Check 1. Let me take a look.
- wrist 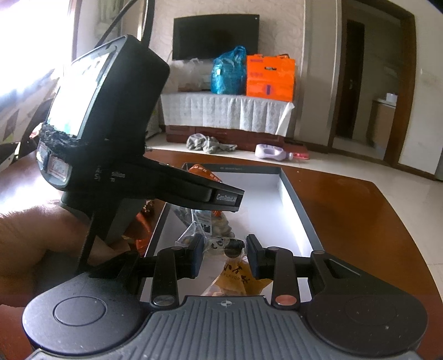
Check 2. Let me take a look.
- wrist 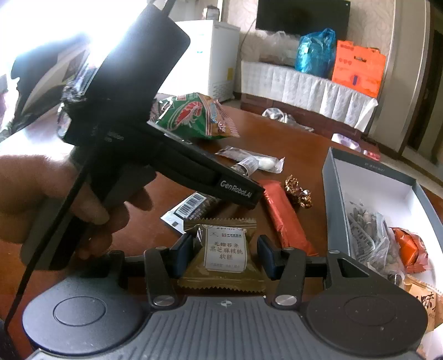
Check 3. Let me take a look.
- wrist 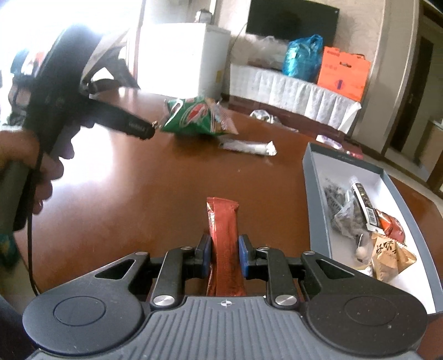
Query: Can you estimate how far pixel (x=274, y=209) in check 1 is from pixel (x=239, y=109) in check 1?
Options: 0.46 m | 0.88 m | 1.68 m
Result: 1.68 m
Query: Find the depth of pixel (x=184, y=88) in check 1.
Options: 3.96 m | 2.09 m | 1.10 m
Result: 2.09 m
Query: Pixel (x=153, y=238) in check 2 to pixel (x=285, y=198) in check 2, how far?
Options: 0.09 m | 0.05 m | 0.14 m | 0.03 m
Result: 0.14 m
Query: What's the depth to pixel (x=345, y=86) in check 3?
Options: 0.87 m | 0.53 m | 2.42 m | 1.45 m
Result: 1.45 m
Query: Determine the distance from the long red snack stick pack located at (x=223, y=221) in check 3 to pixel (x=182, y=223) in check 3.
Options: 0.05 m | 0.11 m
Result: 0.11 m
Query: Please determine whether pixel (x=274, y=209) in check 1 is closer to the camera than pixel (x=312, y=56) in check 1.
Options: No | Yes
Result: Yes
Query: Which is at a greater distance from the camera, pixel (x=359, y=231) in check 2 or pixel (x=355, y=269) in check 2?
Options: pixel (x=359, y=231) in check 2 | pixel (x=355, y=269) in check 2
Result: pixel (x=359, y=231) in check 2
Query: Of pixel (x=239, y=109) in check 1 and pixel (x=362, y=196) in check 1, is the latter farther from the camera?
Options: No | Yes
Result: No
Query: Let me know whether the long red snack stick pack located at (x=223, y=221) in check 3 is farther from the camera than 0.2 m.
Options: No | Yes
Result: No
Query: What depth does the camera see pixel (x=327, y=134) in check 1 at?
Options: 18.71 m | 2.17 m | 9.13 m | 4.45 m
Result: 2.17 m
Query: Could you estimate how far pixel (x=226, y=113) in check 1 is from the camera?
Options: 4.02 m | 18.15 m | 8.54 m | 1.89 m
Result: 1.89 m
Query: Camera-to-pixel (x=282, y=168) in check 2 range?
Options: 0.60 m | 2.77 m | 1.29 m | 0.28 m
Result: 0.28 m
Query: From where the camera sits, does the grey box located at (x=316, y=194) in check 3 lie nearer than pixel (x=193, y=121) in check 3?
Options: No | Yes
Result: Yes
